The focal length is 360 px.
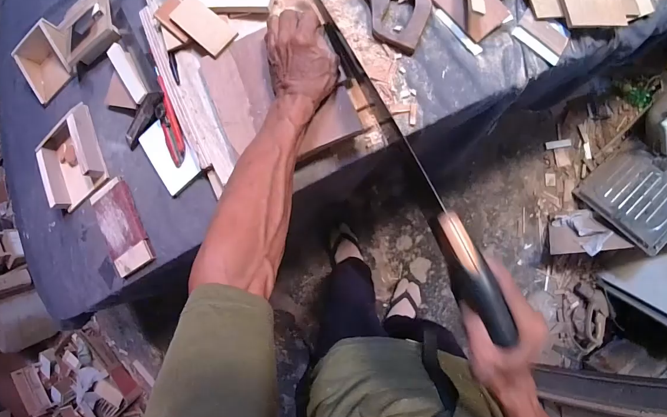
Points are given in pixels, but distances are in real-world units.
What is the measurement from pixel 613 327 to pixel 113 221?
1.68 metres

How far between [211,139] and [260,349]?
0.33 meters

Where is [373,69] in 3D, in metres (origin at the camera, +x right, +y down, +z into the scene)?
(0.053, -0.191, 0.468)

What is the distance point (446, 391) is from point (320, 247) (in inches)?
36.36

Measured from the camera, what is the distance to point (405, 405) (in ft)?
1.33

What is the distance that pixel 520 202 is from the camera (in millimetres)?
1217

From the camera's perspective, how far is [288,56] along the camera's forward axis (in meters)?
0.38

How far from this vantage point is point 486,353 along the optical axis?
27.3 cm

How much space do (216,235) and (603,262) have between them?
4.731ft

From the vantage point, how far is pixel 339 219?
1.26 meters

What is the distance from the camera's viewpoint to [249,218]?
294mm

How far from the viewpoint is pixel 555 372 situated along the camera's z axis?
1.04m

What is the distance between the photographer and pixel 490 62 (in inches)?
18.11

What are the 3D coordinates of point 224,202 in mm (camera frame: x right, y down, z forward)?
(-92, -5, 297)

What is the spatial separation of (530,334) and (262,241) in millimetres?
248

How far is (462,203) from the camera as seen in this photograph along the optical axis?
48.91 inches

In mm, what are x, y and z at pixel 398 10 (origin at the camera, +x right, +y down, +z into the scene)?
(91, -292, 471)
